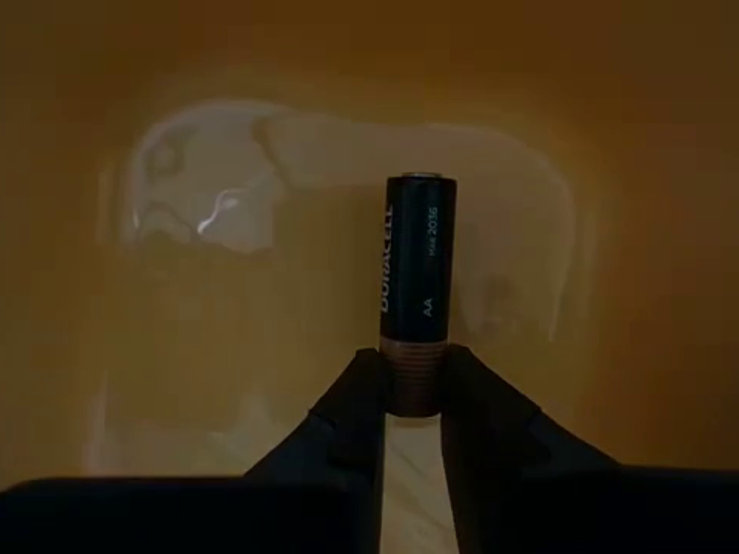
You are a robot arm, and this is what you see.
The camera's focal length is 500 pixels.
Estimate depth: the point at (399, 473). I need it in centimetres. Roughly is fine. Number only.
12

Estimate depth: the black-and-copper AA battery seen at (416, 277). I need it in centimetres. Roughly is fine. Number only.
10

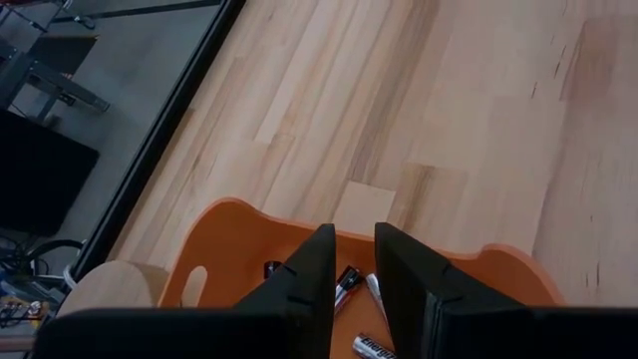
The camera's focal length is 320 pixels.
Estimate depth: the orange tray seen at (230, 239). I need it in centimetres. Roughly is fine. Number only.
23

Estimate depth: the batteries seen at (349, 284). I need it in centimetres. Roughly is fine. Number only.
22

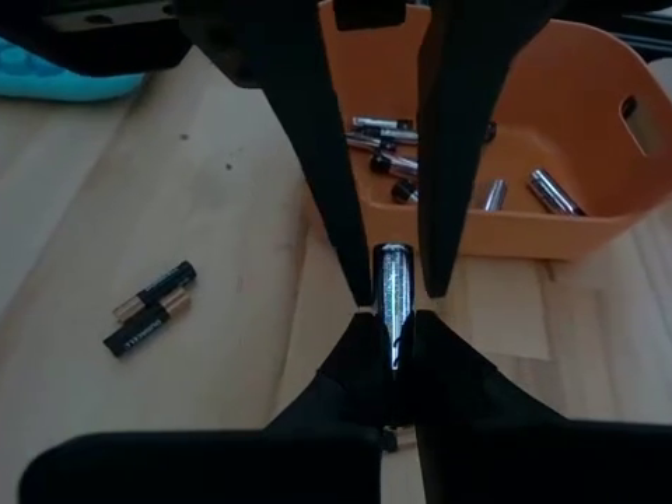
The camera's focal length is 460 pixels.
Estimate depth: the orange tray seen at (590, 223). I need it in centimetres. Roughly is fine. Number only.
22

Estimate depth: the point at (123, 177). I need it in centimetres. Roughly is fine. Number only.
28

